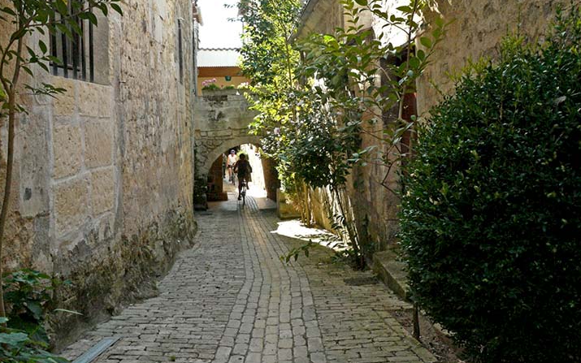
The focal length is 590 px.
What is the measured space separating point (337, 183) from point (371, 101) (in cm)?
260

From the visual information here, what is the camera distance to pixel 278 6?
14.0m

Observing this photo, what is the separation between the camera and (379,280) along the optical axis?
672 centimetres

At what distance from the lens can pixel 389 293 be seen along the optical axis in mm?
6029

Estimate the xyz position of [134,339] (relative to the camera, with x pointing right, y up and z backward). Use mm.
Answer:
(-1140, -1157, -4337)

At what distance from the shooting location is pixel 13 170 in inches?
131

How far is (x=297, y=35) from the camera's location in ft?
41.4

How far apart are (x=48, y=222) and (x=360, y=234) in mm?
5098

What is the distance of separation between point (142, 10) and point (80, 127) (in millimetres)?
2688

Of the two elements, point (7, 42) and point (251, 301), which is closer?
point (7, 42)

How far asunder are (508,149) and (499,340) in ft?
2.60

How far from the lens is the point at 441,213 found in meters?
2.76

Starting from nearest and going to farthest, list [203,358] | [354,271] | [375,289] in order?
[203,358] < [375,289] < [354,271]

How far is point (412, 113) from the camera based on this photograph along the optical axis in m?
7.11

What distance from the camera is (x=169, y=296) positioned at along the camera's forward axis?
613 cm

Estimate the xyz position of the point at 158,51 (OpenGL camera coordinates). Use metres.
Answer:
(-1.74, 1.71, -7.79)

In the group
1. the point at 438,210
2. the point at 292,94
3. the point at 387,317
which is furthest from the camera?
the point at 292,94

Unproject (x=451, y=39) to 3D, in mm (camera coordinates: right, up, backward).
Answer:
(1348, 1192, -4997)

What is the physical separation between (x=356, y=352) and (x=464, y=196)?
74.1 inches

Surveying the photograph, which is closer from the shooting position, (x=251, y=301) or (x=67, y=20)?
(x=67, y=20)

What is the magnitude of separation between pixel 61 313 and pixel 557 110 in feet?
10.9

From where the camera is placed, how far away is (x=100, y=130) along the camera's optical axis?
5.01m

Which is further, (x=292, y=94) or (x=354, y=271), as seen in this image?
(x=292, y=94)
